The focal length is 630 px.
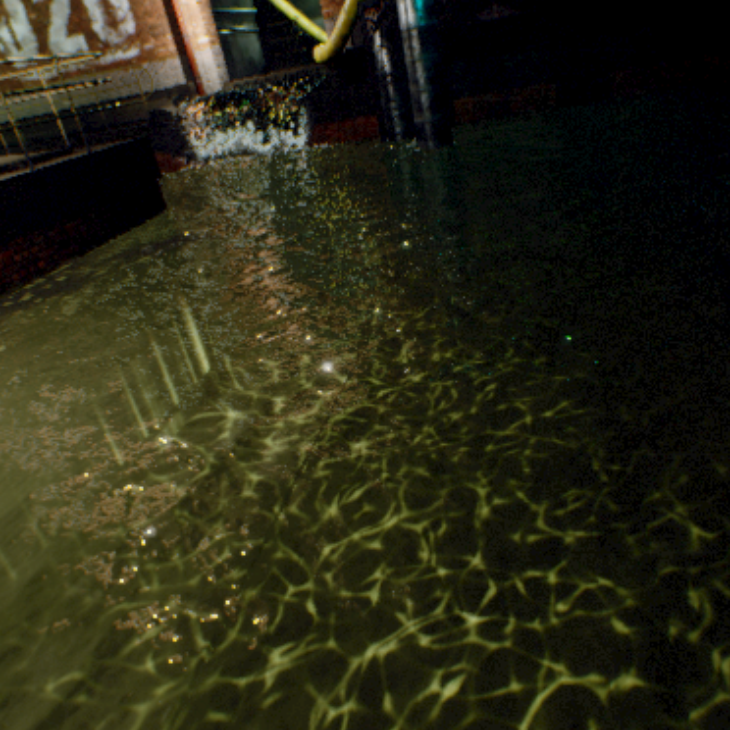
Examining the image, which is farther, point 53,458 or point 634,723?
point 53,458

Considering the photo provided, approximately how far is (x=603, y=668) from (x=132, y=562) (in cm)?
589

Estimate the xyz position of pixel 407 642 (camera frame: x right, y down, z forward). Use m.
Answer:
(0.50, 3.14, 7.08)

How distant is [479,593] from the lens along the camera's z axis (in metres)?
7.48

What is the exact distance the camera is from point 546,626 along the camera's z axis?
686 cm

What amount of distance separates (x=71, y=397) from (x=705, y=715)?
27.0 ft

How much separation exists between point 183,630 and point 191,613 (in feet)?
0.84

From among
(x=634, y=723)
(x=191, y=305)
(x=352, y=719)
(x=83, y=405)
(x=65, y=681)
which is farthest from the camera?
(x=191, y=305)

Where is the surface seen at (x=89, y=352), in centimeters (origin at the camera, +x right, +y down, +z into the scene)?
(-394, -19, 920)

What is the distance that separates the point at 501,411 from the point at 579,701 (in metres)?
5.50

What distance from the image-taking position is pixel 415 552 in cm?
831

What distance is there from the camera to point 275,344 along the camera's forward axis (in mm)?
14941

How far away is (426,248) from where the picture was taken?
573 inches

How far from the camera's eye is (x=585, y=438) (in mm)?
9509

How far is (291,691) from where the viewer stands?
682 centimetres

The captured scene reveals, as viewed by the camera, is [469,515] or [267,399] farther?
[267,399]

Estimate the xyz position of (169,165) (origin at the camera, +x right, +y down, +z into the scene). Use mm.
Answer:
(-4873, -5025, 16044)

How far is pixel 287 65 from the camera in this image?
69.7 feet

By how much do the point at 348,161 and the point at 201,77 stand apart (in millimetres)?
5154

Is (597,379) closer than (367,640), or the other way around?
(367,640)

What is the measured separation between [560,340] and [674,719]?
805cm

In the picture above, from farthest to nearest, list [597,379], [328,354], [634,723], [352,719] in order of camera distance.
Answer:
1. [328,354]
2. [597,379]
3. [352,719]
4. [634,723]

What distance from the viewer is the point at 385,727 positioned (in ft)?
20.4
